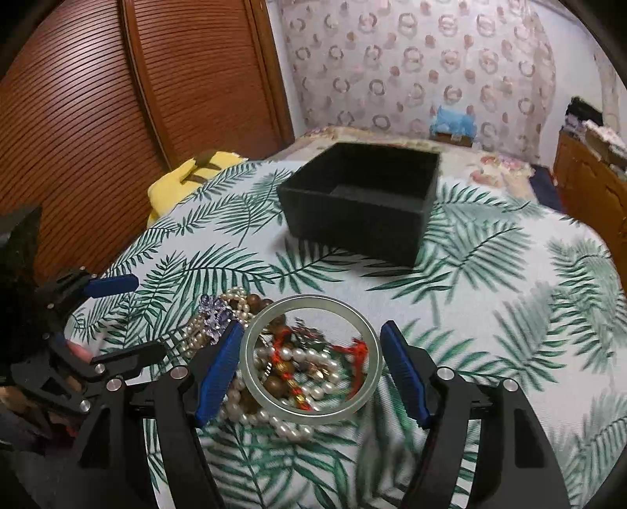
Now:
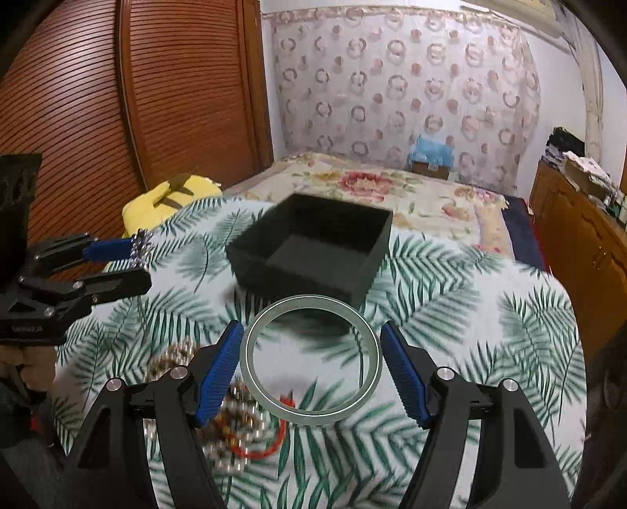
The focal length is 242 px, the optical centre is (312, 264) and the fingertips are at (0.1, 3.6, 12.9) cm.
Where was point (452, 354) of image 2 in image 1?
[515, 289]
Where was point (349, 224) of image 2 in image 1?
[399, 168]
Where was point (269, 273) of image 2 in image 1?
[330, 207]
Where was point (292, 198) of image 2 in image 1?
[336, 146]
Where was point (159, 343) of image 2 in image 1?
[200, 301]
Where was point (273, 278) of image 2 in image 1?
[334, 213]
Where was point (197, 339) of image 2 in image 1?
[247, 289]
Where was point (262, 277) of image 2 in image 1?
[320, 216]
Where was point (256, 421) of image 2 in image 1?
[327, 370]
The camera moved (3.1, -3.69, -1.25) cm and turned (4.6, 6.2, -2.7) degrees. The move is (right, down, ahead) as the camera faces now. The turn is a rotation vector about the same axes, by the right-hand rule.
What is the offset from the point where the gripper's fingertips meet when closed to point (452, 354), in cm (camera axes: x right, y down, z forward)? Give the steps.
In image 1: (515, 289)
Lens distortion: too large to triangulate
Depth by eye ≈ 17.5 cm
Right of the camera ≈ 12.2 cm
Down from the camera ≈ 7.9 cm
From the fingertips = (right, down, depth) - fingertips = (12.2, 7.9, 17.5) - (0.1, 3.6, 12.9) = (12.1, 4.3, 4.6) cm
Between the fingers? no
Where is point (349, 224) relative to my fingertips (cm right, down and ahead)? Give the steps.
In image 1: (399, 168)
Lens distortion: too large to triangulate
Depth by eye ≈ 27.8 cm
Right of the camera = (x - centre x) · depth / focal length = (349 - 312) · 27.8 / 242 = 4.3 cm
Down from the camera = (y - centre y) · depth / focal length = (224 - 264) · 27.8 / 242 = -4.6 cm
From the fingertips = (right, down, depth) - fingertips = (4.3, -4.6, 27.8) - (0.1, 3.6, 12.9) = (4.2, -8.2, 14.9) cm
Between the fingers? no
